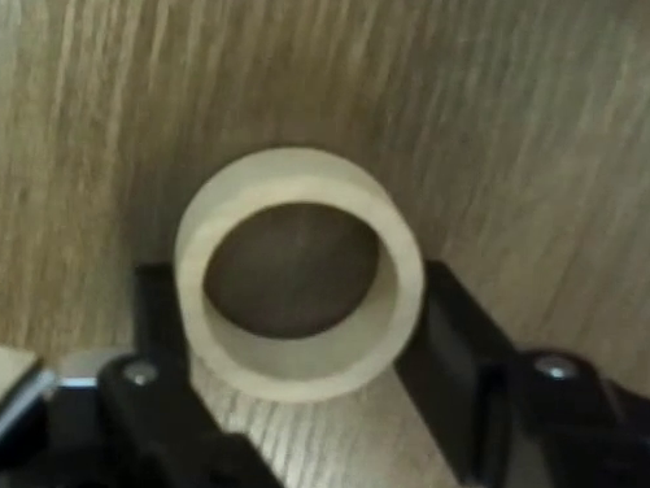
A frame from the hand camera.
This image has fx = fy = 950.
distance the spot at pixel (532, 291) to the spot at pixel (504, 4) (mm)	52
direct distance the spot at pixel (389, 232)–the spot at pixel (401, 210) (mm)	14
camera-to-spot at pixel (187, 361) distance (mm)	132
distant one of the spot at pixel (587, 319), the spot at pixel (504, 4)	spot at pixel (587, 319)
